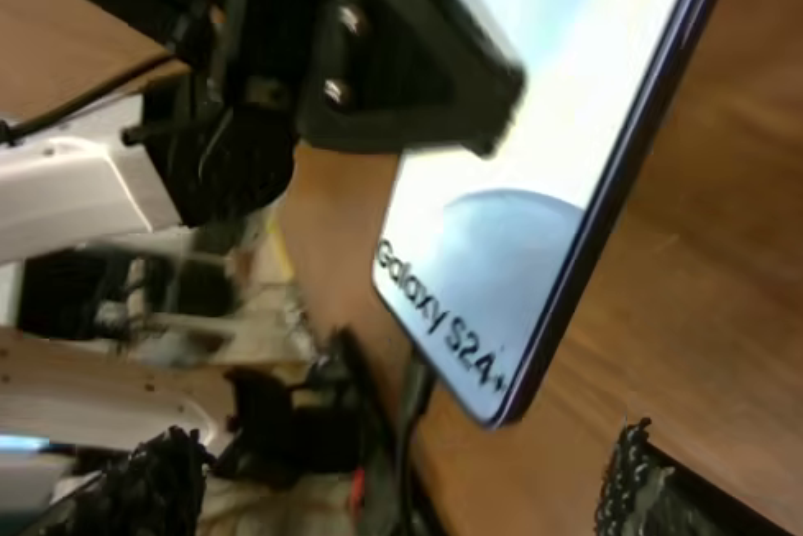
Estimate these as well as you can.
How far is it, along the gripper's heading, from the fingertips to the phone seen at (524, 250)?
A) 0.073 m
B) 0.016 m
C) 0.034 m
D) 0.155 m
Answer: C
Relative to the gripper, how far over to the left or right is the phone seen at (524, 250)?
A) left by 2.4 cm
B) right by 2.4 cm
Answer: B
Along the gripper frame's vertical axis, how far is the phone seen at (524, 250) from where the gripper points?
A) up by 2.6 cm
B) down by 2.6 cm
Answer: A
